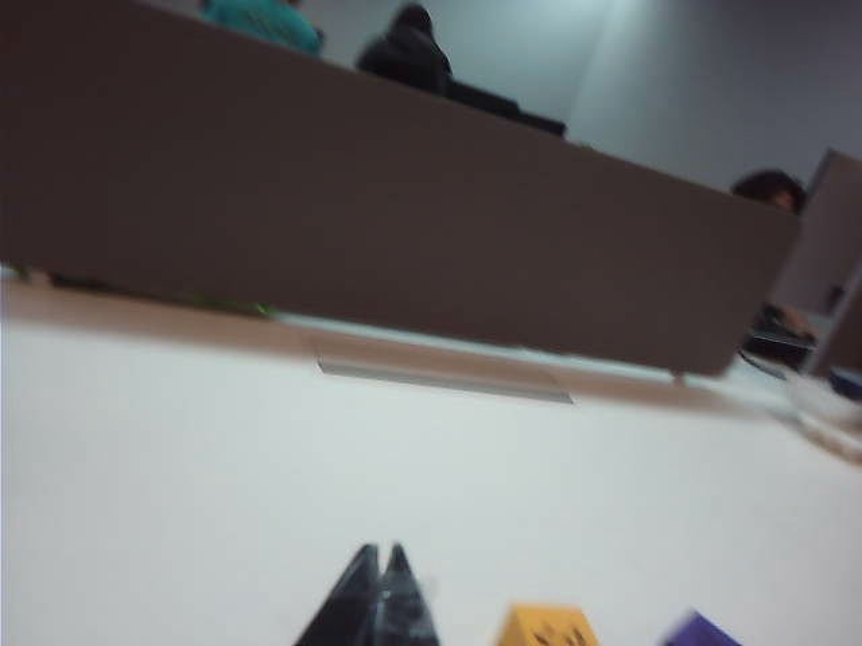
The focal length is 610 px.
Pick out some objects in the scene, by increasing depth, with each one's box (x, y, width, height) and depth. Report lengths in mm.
gray desk divider panel: [0, 0, 797, 373]; 693 mm
gray desk divider panel: [773, 151, 89, 163]; 1373 mm

